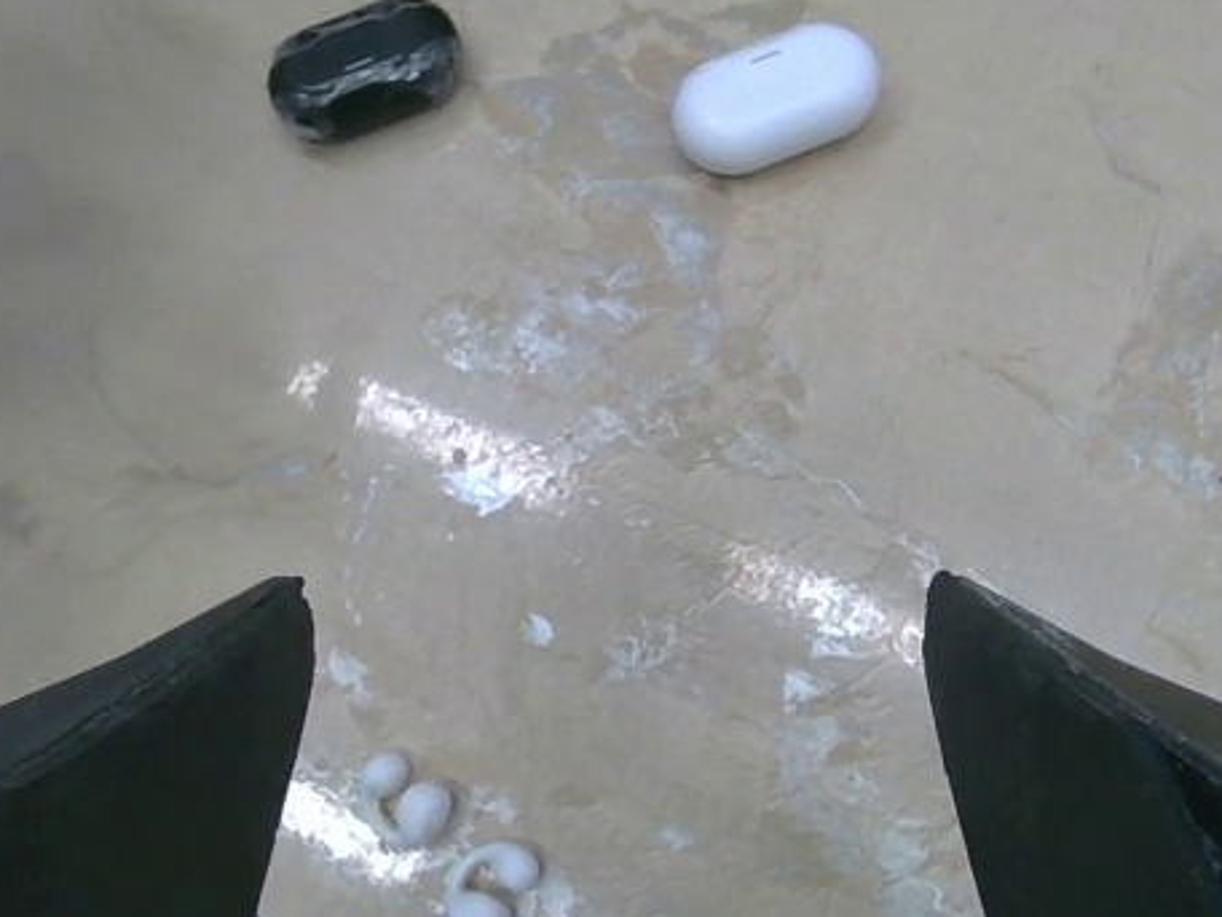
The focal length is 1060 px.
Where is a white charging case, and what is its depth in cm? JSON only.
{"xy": [791, 95], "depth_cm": 32.2}
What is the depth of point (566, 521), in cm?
32.0
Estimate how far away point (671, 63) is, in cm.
35.8
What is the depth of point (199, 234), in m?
0.36
